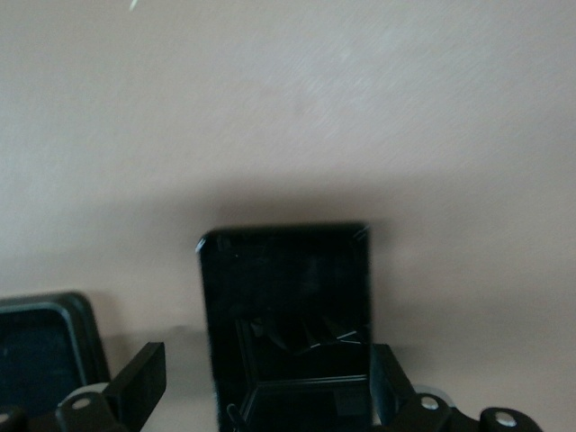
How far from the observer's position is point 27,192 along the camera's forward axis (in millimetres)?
156

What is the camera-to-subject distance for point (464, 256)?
0.148 m

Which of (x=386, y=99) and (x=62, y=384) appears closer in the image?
(x=386, y=99)

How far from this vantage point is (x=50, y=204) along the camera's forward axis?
15.6 cm

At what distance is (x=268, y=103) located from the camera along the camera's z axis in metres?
0.142

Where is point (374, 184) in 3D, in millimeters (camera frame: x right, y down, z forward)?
(35, -15, 145)

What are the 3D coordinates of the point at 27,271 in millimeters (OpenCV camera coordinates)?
(-125, 24, 164)

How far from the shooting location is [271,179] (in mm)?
147

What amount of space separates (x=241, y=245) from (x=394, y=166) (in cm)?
7.0

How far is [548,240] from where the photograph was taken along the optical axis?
14.4 centimetres

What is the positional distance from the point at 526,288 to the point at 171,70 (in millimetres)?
176

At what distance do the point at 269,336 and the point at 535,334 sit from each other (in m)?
0.117

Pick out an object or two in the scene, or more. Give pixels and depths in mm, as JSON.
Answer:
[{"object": "black phone", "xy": [288, 306], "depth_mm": 144}]

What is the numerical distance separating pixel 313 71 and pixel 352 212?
5.9cm

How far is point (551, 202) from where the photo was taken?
0.141 meters

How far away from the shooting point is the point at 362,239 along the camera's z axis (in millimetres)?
139

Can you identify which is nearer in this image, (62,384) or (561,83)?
(561,83)
